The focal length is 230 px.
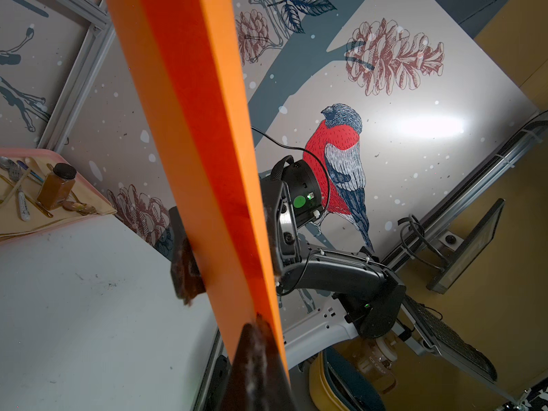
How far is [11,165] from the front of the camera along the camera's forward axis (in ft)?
1.71

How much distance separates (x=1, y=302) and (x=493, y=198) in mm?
1161

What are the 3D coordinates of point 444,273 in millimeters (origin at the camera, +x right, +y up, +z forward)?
(364, -136, 534)

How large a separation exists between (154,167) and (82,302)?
0.39 m

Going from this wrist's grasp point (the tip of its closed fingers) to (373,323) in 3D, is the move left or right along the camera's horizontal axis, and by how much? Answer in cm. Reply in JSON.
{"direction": "right", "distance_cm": 17.5}

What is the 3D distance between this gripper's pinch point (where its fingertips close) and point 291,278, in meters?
0.21

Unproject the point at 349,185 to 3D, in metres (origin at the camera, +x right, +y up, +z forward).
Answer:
(0.215, 0.055, 0.694)

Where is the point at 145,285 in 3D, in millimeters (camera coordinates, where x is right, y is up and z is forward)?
(-334, -195, 574)

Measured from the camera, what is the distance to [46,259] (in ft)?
1.46

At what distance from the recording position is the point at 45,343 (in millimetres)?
356

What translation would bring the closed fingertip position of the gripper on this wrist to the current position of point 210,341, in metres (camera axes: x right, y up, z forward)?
(-0.159, -0.282, 0.497)

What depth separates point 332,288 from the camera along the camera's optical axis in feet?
1.16

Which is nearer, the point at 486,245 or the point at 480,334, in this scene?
the point at 486,245

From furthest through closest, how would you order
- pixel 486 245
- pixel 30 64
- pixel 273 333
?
pixel 486 245
pixel 30 64
pixel 273 333

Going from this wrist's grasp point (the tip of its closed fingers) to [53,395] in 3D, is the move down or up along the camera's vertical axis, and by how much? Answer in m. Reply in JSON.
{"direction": "down", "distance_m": 0.219}

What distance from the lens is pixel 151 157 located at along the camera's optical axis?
67.9 cm

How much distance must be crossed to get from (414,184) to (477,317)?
51.1 cm

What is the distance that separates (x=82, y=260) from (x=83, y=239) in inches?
2.53

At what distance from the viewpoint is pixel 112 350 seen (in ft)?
1.37

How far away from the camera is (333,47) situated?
0.60m

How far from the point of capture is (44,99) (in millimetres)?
596

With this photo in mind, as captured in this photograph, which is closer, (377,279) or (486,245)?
(377,279)

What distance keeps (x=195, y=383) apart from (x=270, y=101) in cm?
66.5

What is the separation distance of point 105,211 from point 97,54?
414mm

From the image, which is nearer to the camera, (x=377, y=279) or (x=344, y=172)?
(x=377, y=279)

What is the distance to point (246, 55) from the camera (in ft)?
1.99

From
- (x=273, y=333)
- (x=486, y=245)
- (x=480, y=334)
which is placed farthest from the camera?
(x=480, y=334)
